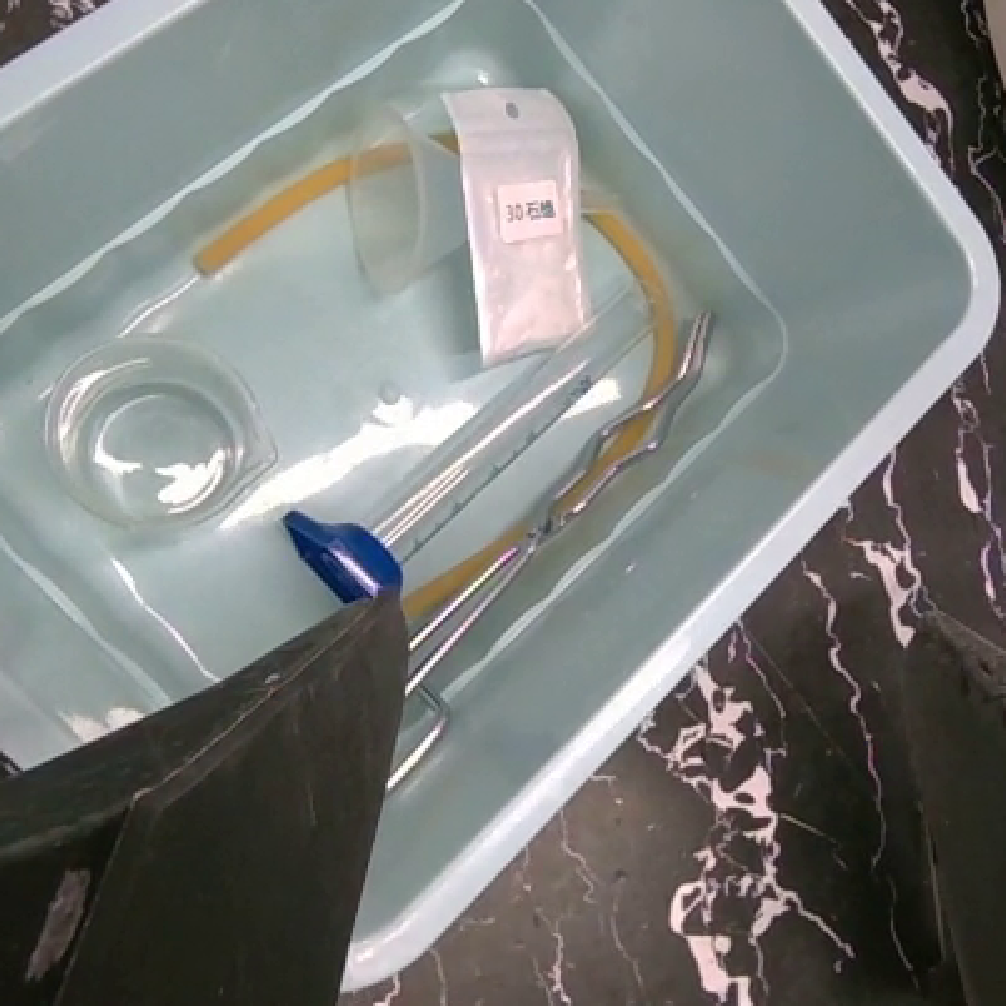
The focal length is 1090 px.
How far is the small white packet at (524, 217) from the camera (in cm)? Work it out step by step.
Physical size ≈ 9.5 cm
Edge pixels: (505, 87), (544, 350)
Apparent size = √((544 - 505)² + (350 - 87)²) = 266 px
Depth = focal length × physical size / apparent size = 1090 × 9.5 / 266 = 38.9 cm
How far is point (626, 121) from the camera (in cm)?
40.6
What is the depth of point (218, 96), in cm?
30.5
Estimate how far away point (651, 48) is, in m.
0.370
